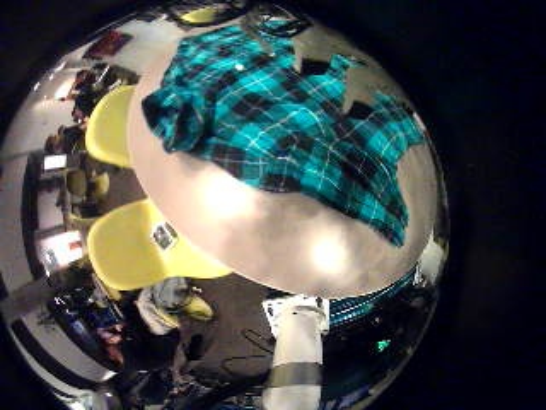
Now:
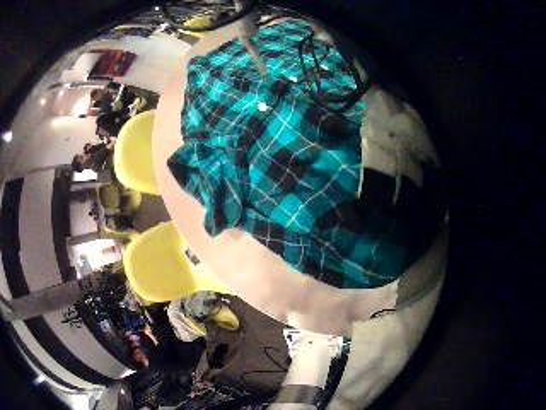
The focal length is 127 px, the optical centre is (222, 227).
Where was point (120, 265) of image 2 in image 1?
[86, 258]
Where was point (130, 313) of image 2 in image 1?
[100, 309]
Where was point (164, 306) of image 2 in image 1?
[134, 299]
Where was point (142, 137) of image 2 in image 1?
[118, 110]
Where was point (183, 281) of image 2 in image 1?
[153, 267]
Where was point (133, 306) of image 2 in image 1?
[103, 301]
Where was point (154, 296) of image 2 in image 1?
[122, 283]
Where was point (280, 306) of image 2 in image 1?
[259, 263]
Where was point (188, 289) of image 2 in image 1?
[158, 275]
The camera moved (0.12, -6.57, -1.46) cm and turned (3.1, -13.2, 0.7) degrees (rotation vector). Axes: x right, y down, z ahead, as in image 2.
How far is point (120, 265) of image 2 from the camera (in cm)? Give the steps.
Same point in image 1: (86, 258)
Lens distortion: too large to triangulate
Estimated depth ≈ 234.9 cm
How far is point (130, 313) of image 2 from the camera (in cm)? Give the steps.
Same point in image 1: (100, 309)
Lens distortion: too large to triangulate
Estimated depth ≈ 108.6 cm
